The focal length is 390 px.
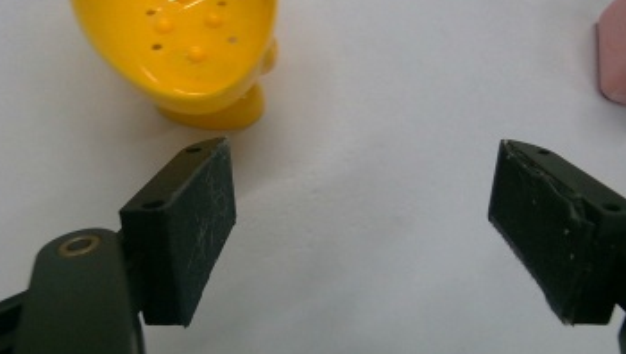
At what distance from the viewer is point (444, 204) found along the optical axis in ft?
0.582

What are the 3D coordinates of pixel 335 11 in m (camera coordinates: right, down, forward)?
(0.013, -0.097, 0.225)

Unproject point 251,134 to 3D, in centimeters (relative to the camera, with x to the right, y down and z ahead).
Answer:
(-2.8, -1.9, 18.2)

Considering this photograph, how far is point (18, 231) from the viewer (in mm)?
151

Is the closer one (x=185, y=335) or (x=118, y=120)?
(x=185, y=335)

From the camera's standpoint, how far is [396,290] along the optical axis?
0.157 m

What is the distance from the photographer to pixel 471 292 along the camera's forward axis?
6.32 inches

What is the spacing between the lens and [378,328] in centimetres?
15.0

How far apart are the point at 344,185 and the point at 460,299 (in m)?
0.069

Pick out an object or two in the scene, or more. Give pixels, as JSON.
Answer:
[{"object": "yellow dish", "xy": [181, 34]}]

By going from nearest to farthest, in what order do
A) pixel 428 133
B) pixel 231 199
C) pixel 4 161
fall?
pixel 231 199
pixel 4 161
pixel 428 133

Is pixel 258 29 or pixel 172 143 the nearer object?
pixel 258 29

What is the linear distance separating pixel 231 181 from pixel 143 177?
0.074 meters

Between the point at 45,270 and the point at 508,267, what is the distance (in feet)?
0.548

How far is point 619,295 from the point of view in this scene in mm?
71

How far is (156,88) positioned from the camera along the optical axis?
0.129 m

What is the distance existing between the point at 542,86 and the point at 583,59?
0.153ft

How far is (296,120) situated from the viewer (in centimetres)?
18.8
